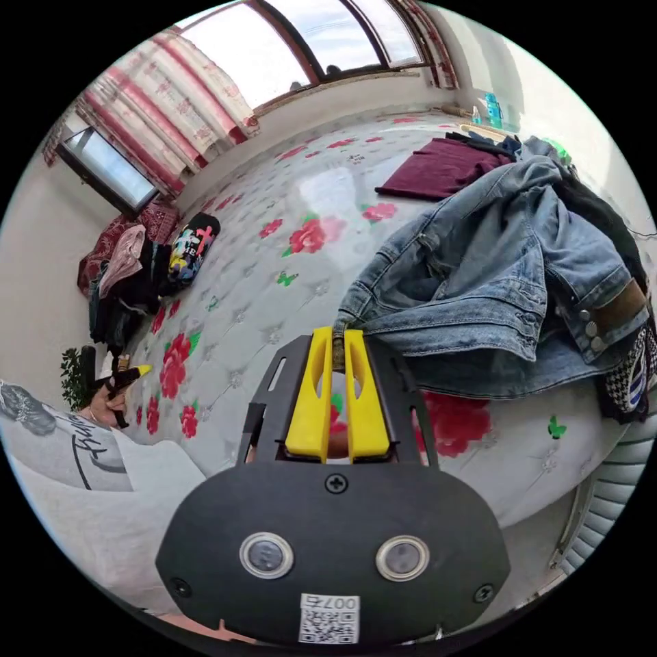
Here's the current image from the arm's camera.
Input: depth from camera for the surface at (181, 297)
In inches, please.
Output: 26.2 inches
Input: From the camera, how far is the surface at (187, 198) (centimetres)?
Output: 139.5 centimetres
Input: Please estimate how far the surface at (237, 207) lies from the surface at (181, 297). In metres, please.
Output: 0.557 metres
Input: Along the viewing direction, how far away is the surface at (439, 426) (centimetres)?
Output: 22.1 centimetres
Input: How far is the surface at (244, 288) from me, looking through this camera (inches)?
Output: 19.0 inches
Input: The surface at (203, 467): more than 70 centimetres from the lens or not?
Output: nope
